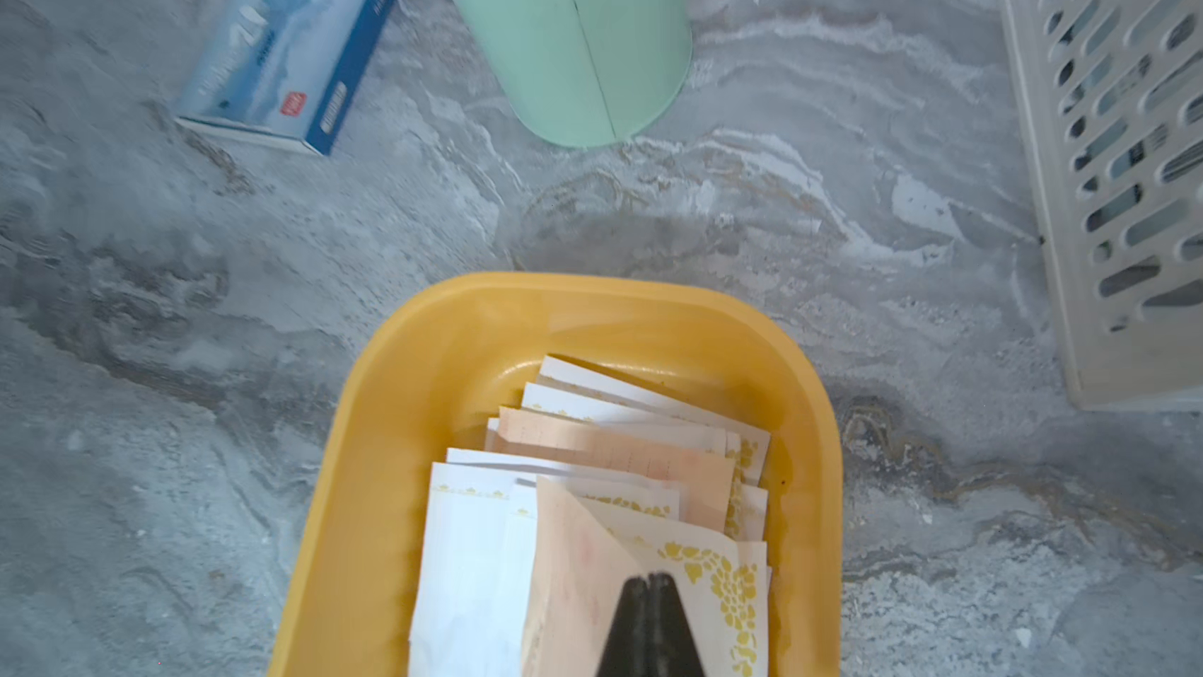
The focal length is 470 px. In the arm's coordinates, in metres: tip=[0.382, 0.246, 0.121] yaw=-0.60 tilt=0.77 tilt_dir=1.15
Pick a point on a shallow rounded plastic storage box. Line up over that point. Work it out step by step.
Shallow rounded plastic storage box: pixel (411, 386)
Where the gripper would land: (688, 558)
Error right in the image ~ -0.105 m
Error up in the image ~ 0.054 m
Image right, in the arm's axes = (cos(yaw), sin(yaw)) = (cos(-0.60), sin(-0.60)) = (0.825, -0.565)
Image up, in the arm's axes = (-sin(yaw), cos(yaw)) = (0.565, 0.825)
Move = error right * image right + error up * image up = -0.105 * (0.825, -0.565) + 0.054 * (0.565, 0.825) = (-0.056, 0.104) m
Target = tip + move = (0.382, 0.246) + (-0.056, 0.104) = (0.326, 0.350) m
Distance to move = sqrt((-0.056)**2 + 0.104**2) = 0.118 m
Already lined up (within 0.02 m)? 0.118 >= 0.02, so no
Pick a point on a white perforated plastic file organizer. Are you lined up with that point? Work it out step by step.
White perforated plastic file organizer: pixel (1146, 136)
Where the gripper would land: (688, 558)
Error right in the image ~ 0.157 m
Error up in the image ~ 0.128 m
Image right, in the arm's axes = (cos(yaw), sin(yaw)) = (cos(-0.60), sin(-0.60)) = (0.825, -0.565)
Image up, in the arm's axes = (-sin(yaw), cos(yaw)) = (0.565, 0.825)
Move = error right * image right + error up * image up = 0.157 * (0.825, -0.565) + 0.128 * (0.565, 0.825) = (0.202, 0.017) m
Target = tip + move = (0.382, 0.246) + (0.202, 0.017) = (0.584, 0.263) m
Distance to move = sqrt(0.202**2 + 0.017**2) = 0.203 m
Lined up (within 0.02 m)? 0.203 >= 0.02, so no
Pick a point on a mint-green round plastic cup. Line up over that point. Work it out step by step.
Mint-green round plastic cup: pixel (573, 25)
Where the gripper would land: (688, 558)
Error right in the image ~ -0.040 m
Error up in the image ~ 0.185 m
Image right, in the arm's axes = (cos(yaw), sin(yaw)) = (cos(-0.60), sin(-0.60)) = (0.825, -0.565)
Image up, in the arm's axes = (-sin(yaw), cos(yaw)) = (0.565, 0.825)
Move = error right * image right + error up * image up = -0.040 * (0.825, -0.565) + 0.185 * (0.565, 0.825) = (0.072, 0.175) m
Target = tip + move = (0.382, 0.246) + (0.072, 0.175) = (0.454, 0.421) m
Distance to move = sqrt(0.072**2 + 0.175**2) = 0.189 m
Already lined up (within 0.02 m)? 0.189 >= 0.02, so no
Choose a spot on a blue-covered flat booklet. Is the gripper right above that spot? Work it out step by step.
Blue-covered flat booklet: pixel (293, 25)
Where the gripper would land: (688, 558)
Error right in the image ~ -0.238 m
Error up in the image ~ 0.268 m
Image right, in the arm's axes = (cos(yaw), sin(yaw)) = (cos(-0.60), sin(-0.60)) = (0.825, -0.565)
Image up, in the arm's axes = (-sin(yaw), cos(yaw)) = (0.565, 0.825)
Move = error right * image right + error up * image up = -0.238 * (0.825, -0.565) + 0.268 * (0.565, 0.825) = (-0.045, 0.356) m
Target = tip + move = (0.382, 0.246) + (-0.045, 0.356) = (0.337, 0.602) m
Distance to move = sqrt((-0.045)**2 + 0.356**2) = 0.359 m
Lined up (within 0.02 m)? 0.359 >= 0.02, so no
